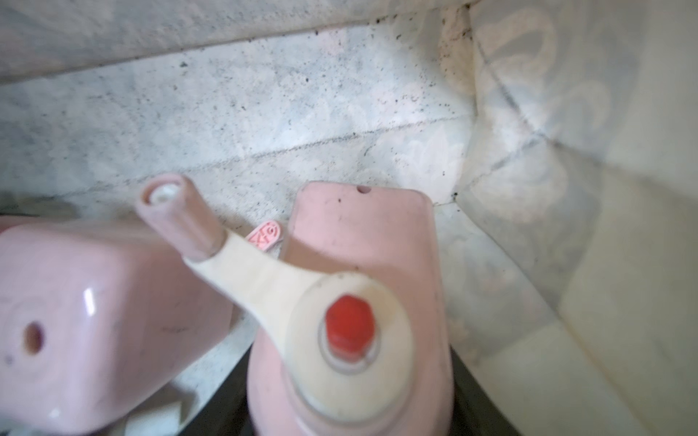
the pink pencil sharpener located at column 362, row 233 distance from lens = 8.4 centimeters
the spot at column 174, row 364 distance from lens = 8.9 centimeters
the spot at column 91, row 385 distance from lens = 6.5 centimeters
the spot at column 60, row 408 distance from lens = 6.4 centimeters
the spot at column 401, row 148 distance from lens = 14.1 centimeters
